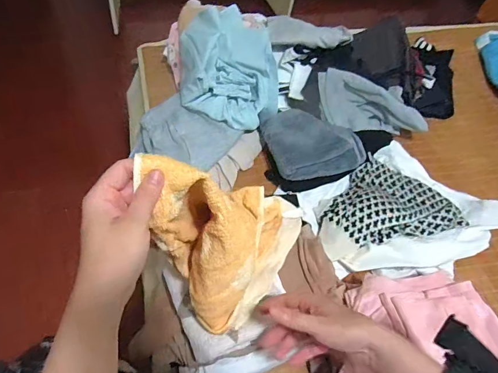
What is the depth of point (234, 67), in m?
0.765
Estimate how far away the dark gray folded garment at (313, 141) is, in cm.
75.0
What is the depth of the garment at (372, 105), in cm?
82.0
